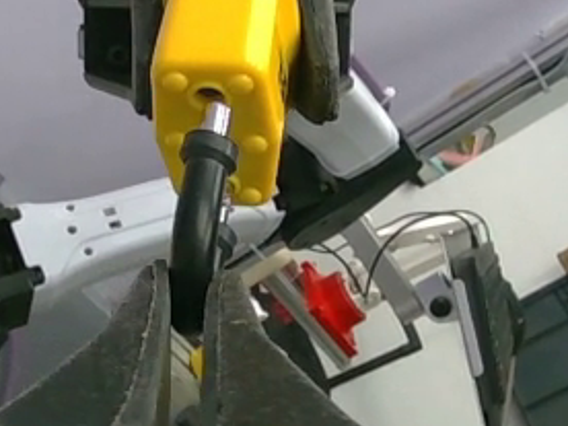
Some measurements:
Compute the depth of the surface at (93, 272) in camera coordinates. Answer: 21.1 inches from the camera.
Estimate how far the surface at (266, 31) lies from the surface at (110, 108) in the physical scene. Answer: Close to 26.6 inches.
how about the surface at (531, 112), is it farther than 200 inches from the camera
Return a boolean. Answer: False
What is the true 3D distance from the surface at (531, 112) to the surface at (93, 272)? Answer: I get 131.7 inches.
the depth at the surface at (556, 389)? Answer: Estimated at 99.9 inches.
